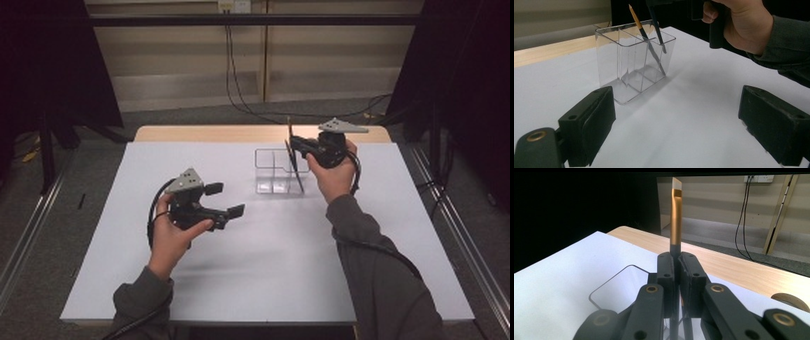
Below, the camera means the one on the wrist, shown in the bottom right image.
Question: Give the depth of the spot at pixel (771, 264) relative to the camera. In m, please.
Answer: 1.222 meters

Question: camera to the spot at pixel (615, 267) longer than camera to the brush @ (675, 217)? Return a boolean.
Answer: true

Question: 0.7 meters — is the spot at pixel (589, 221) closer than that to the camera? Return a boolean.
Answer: false

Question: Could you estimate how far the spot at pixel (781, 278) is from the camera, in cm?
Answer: 28.9 centimeters

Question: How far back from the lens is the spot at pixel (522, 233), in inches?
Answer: 30.6 inches

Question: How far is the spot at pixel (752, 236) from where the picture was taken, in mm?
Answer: 1469 millimeters

